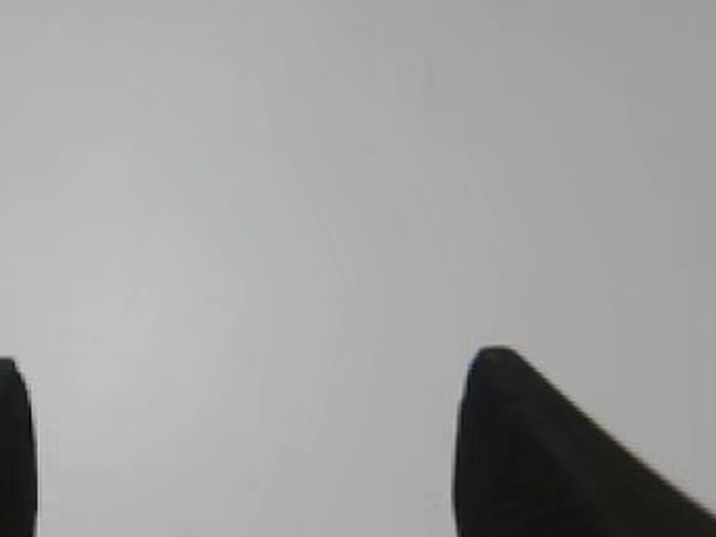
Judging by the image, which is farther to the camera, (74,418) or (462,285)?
(462,285)

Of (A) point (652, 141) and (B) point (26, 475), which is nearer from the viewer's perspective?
(B) point (26, 475)

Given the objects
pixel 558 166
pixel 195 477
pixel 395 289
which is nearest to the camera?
pixel 195 477

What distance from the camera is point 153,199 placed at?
38.5 cm

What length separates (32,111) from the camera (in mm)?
397

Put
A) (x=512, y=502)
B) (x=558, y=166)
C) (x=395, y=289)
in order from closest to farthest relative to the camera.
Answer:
(x=512, y=502) < (x=395, y=289) < (x=558, y=166)

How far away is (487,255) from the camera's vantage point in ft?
1.281

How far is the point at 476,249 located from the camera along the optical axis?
39.1 centimetres

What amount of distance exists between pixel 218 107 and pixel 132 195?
5.3 cm

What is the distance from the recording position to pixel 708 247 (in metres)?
0.404

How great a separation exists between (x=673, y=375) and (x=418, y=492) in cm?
10.3

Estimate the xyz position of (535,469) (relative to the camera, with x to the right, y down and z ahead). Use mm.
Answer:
(16, 18, 97)

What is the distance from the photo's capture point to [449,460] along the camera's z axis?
13.87 inches

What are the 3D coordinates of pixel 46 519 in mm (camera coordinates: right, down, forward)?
(-100, 80, 327)

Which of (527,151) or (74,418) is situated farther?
(527,151)

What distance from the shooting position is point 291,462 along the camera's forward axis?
0.345m

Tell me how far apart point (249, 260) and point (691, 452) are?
0.166m

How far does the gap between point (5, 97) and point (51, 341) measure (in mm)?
110

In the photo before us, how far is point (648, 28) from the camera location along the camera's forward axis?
0.455 m

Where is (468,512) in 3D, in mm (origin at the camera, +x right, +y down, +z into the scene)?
(12, 28, 120)

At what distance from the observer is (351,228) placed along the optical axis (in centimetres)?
38.9

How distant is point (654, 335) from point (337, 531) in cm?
13.7

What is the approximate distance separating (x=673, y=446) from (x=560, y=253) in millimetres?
78
